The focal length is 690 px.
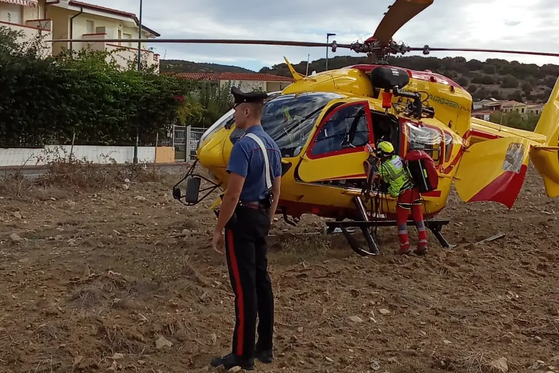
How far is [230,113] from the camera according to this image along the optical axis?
8425mm

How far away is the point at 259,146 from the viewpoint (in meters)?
4.81

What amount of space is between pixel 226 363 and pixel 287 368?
0.43 m

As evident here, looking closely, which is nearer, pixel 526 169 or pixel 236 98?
pixel 236 98

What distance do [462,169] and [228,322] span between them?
17.4 feet

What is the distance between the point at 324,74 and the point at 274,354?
499cm

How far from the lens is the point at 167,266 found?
7.44m

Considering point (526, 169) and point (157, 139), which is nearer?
point (526, 169)

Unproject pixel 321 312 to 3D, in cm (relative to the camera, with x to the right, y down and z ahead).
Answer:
(38, 113, 623)

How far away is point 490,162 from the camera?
9852mm

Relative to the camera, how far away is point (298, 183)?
8080mm

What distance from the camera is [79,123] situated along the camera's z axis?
21700 mm

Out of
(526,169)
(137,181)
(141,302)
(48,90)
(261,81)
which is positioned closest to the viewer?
(141,302)

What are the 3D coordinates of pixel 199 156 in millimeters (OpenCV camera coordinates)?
(-919, -349, 7934)

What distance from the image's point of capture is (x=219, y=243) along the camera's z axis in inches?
192

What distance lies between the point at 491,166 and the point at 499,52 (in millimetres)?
1976

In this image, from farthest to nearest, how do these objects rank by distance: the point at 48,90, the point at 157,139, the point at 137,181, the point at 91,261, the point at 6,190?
the point at 157,139 → the point at 48,90 → the point at 137,181 → the point at 6,190 → the point at 91,261

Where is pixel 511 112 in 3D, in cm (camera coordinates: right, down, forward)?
(1223, -392, 3660)

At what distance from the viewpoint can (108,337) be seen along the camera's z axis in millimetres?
5357

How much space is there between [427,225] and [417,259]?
46.8 inches

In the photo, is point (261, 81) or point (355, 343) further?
point (261, 81)

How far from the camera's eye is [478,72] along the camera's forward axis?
72.8 metres

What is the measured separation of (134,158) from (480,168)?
589 inches
